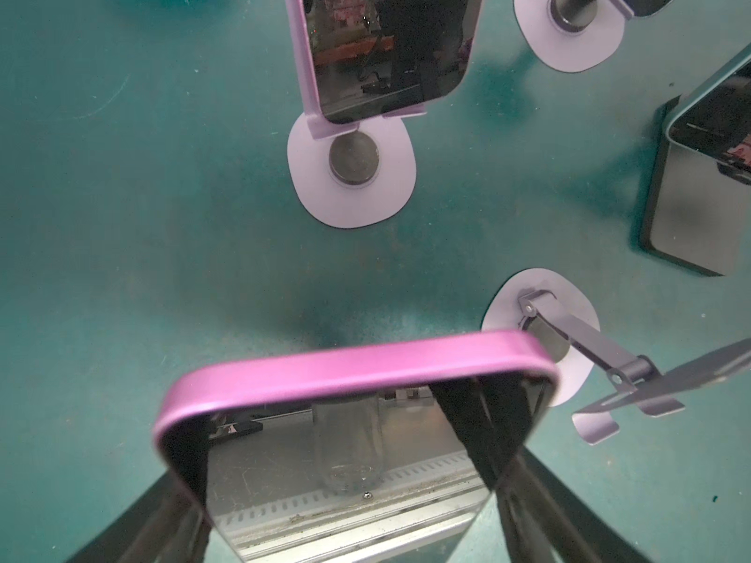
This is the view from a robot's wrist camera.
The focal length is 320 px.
**In the approach direction, what's the distance between the fingertips and the phone at pixel column 724, row 112?
(A) 4in
(B) 2in
(C) 10in**
A

**To grab the phone at pixel column 724, row 112, do I steer left or right?
(A) left
(B) right**
B

**Along the gripper frame's vertical axis, how far is the phone at pixel column 724, row 112 from where the gripper points?
(A) 3in down
(B) 3in up**
B

